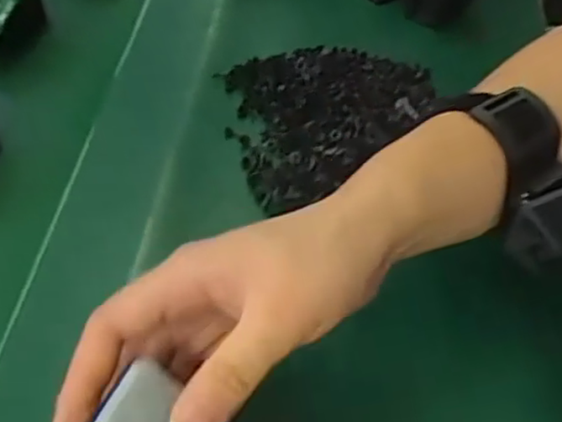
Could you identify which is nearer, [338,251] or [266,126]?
[338,251]

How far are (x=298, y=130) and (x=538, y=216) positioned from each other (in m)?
0.166

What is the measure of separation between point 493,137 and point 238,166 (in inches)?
6.40

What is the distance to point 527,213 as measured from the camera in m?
0.291

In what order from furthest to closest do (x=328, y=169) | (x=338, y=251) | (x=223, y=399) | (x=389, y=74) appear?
(x=389, y=74) → (x=328, y=169) → (x=338, y=251) → (x=223, y=399)

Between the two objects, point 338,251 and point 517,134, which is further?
point 517,134

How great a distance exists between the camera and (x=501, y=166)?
0.299 metres

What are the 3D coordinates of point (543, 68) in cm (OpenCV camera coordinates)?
(13.8, -7.5, 34.3)

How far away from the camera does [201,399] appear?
22.7cm

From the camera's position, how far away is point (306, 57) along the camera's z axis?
0.437m

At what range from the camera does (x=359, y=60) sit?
0.443 meters

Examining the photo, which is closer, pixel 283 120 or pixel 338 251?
pixel 338 251

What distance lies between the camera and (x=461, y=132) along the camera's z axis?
0.990 feet

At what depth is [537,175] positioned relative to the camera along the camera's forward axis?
312 millimetres

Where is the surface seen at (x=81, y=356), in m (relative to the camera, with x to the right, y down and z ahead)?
(-0.070, 0.051, 0.235)

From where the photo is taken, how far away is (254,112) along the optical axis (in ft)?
1.394

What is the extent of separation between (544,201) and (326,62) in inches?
7.44

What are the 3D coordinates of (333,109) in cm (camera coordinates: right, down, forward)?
(3.3, -6.3, 41.3)

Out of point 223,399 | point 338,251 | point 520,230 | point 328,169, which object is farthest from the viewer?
point 328,169

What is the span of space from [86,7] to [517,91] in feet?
1.093

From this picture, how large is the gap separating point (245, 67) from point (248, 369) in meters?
0.255

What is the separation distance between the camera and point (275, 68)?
0.437 metres

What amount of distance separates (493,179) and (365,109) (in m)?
0.132
